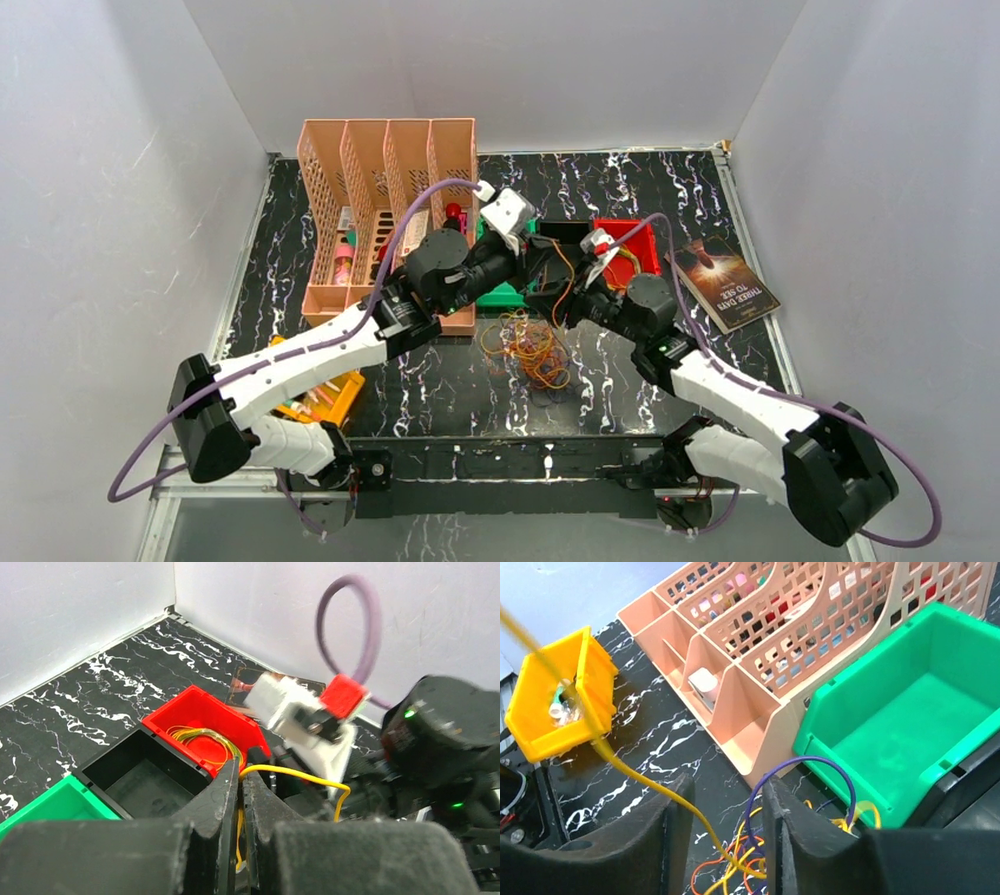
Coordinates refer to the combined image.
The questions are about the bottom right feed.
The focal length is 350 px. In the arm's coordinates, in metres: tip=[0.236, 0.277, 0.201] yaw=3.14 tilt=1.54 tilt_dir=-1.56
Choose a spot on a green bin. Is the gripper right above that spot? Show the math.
Green bin: at (927, 696)
Going straight down, the gripper lands at: (813, 891)
Offset right in the picture ≈ 0.141 m
Offset up in the picture ≈ 0.170 m
Picture right, in the arm's axes = (cos(yaw), sin(yaw)) = (cos(3.14), sin(3.14)) = (-1.000, 0.002)
Picture up, in the arm's axes = (-sin(yaw), cos(yaw)) = (-0.002, -1.000)
Move = offset right · picture right + offset up · picture up = 0.141 · (-1.000, 0.002) + 0.170 · (-0.002, -1.000) = (-0.141, -0.170) m
Target = tip + move = (0.236, 0.277) + (-0.141, -0.170) = (0.095, 0.107) m
Distance to move = √((-0.141)² + (-0.170)²) = 0.221 m
Lined up (within 0.02 m)? 0.221 ≥ 0.02, so no
